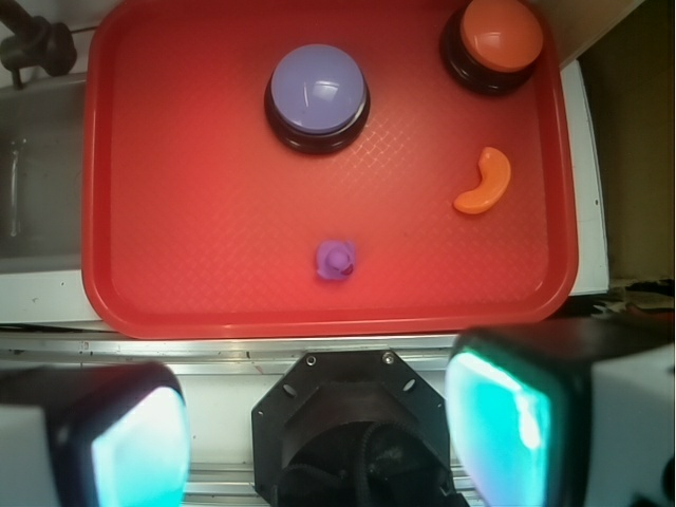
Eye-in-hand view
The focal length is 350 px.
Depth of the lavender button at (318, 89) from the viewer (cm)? Roughly 25.9 cm.
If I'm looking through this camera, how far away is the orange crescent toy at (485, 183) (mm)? It's 281 mm away.
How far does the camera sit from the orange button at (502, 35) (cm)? 26.3 cm, roughly.
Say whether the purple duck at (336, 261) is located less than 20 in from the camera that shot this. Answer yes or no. Yes.
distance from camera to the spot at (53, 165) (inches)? Depth: 12.0 in.
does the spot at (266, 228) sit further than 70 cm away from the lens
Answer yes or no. No.
